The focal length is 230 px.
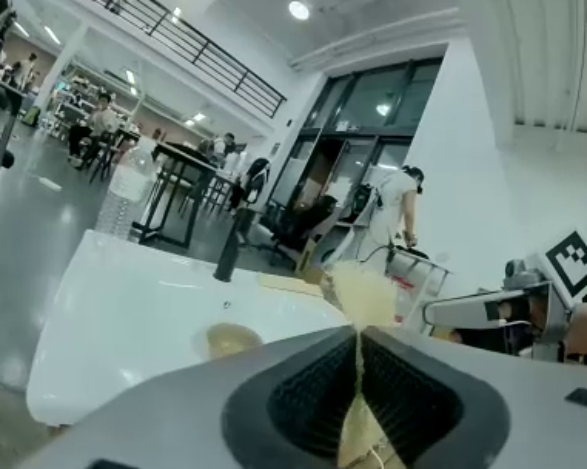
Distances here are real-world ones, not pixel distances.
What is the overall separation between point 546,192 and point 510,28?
64.19 inches

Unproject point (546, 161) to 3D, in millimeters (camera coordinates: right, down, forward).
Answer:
(2577, -740, 1426)

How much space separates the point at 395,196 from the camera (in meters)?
1.752

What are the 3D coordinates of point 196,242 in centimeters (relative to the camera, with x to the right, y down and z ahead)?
(-103.0, 9.7, 249.3)

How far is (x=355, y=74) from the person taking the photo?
4.724 meters

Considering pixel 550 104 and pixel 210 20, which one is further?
pixel 210 20

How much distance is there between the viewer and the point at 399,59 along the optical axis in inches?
143.67

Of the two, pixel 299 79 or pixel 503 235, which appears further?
pixel 299 79

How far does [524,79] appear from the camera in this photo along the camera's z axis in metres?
1.116

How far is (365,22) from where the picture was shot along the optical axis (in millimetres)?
3874

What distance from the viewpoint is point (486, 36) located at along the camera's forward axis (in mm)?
907

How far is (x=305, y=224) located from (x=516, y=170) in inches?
101.24

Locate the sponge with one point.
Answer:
(365, 290)

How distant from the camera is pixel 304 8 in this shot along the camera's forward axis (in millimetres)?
3941

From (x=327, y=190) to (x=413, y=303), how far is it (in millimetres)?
3044

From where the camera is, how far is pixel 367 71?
176.55 inches

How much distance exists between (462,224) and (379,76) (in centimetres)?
399.9
